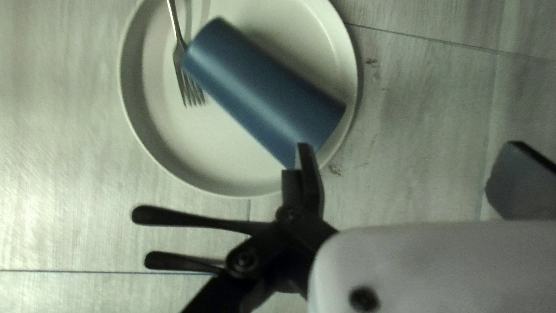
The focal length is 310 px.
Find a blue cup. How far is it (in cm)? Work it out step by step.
Location: (288, 114)
Opposite edges: (189, 47), (324, 143)
Apparent size = √((324 - 189)² + (143 - 47)²) = 166 px
Actual size ≈ 14.9 cm
Depth = focal length · actual size / apparent size = 310 · 14.9 / 166 = 27.8 cm
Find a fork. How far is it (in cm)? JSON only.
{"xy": [190, 89], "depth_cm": 34.4}
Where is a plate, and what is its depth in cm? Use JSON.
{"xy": [194, 139], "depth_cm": 34.9}
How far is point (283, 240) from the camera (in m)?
0.105
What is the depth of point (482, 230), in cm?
8.2
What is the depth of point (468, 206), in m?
0.417
